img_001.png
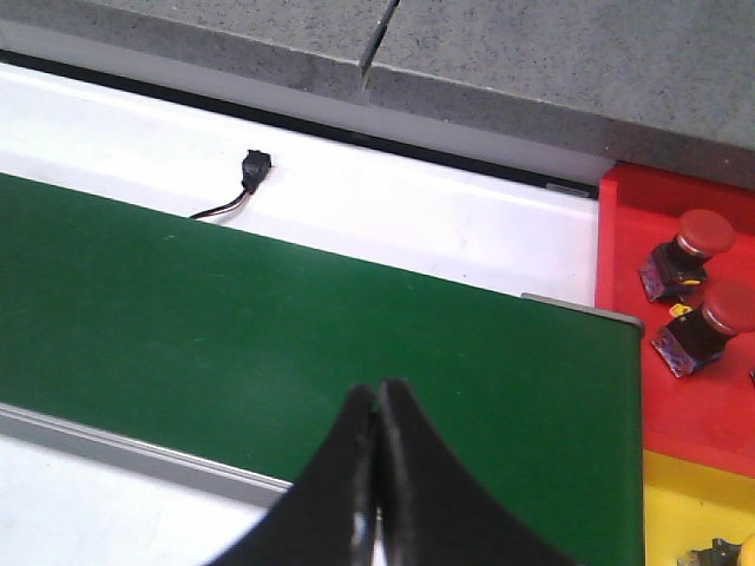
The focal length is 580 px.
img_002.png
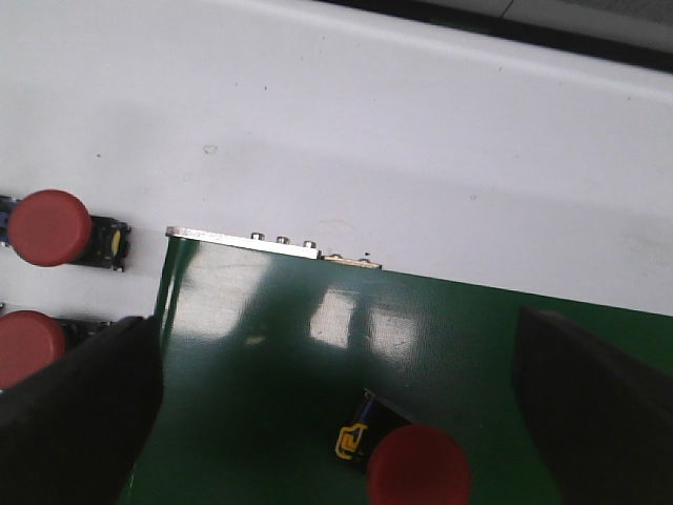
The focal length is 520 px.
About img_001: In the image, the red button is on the right.
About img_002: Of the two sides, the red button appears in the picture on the left.
